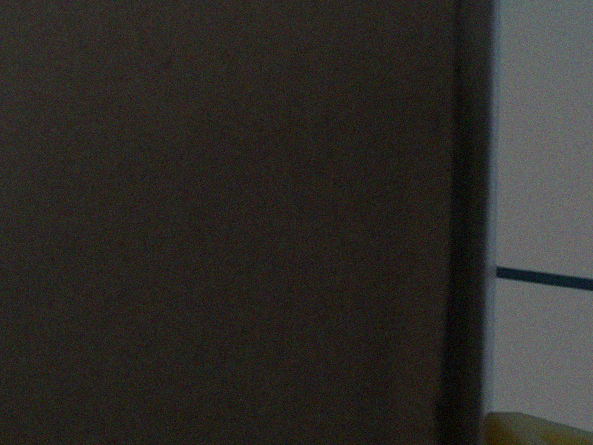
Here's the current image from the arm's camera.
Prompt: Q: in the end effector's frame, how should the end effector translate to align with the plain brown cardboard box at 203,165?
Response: Slide 0.3 in to the left and 2.0 in up.

